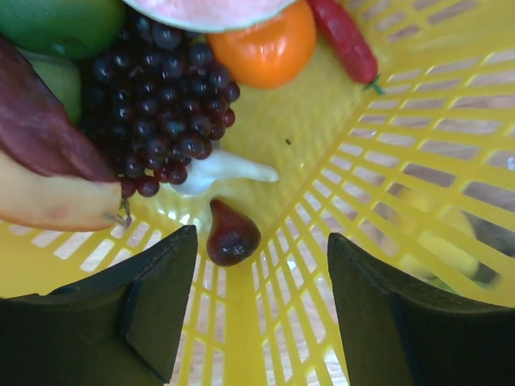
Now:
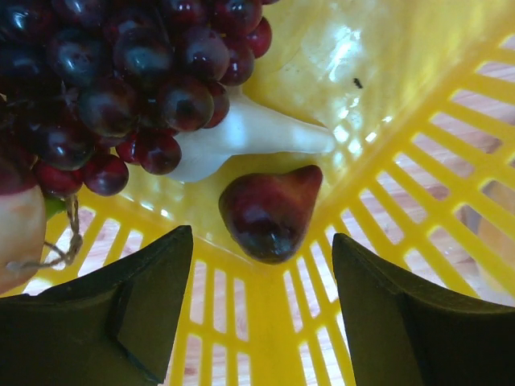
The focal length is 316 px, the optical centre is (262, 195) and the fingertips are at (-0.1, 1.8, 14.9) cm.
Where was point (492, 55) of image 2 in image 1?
[356, 126]
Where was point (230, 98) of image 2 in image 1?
[214, 147]
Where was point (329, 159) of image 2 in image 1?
[275, 185]
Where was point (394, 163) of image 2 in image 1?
[312, 185]
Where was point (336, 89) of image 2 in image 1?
[276, 145]
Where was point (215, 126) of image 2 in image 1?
[205, 159]
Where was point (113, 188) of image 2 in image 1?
[152, 192]
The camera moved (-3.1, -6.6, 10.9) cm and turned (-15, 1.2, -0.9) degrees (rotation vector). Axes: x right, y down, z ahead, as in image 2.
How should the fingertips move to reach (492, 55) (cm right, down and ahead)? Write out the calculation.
Match in image 1: (356, 126)
Lens distortion: small
Corrected for the turn = (356, 126) rotated by (15, -1.2, 0.9) degrees = (360, 34)
Disparity in x = 360 − 492 = -132 px
Pixels from centre = 360 − 262 = 98 px
Depth = (focal length × move right − pixels from centre × move ahead) / disparity = (316 × (-3.1) − 98 × 10.9) / (-132) = (-979.6 − 1068.2) / (-132) = -2047.8 / (-132) = 15.5 cm
Right of the camera ≈ 11.5 cm
Down from the camera ≈ -7.0 cm
Offset = (right, down, depth) − fingertips = (11.5, -7.0, 15.5) − (-0.1, 1.8, 14.9) = (11.6, -8.8, 0.6) cm
Is that point where the fingertips would close? no
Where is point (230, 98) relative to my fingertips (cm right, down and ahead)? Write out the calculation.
Match in image 1: (214, 147)
Lens distortion: small
Corrected for the turn = (214, 147) rotated by (15, -1.2, 0.9) degrees = (205, 55)
Disparity in y = 55 − 98 = -43 px
Pixels from centre = 55 − 195 = -140 px
Depth = (focal length × move down − pixels from centre × move ahead) / disparity = (316 × (-6.6) − (-140) × 10.9) / (-43) = (-2085.6 − (-1526)) / (-43) = -559.6 / (-43) = 13.0 cm
Right of the camera = (x − centre x) × depth / focal length = (230 − 262) × 13.0 / 316 = -1.3 cm
Down from the camera = (y − centre y) × depth / focal length = (98 − 195) × 13.0 / 316 = -4.0 cm
Offset = (right, down, depth) − fingertips = (-1.3, -4.0, 13.0) − (-0.1, 1.8, 14.9) = (-1.2, -5.8, -1.9) cm
Is that point where the fingertips would close? no
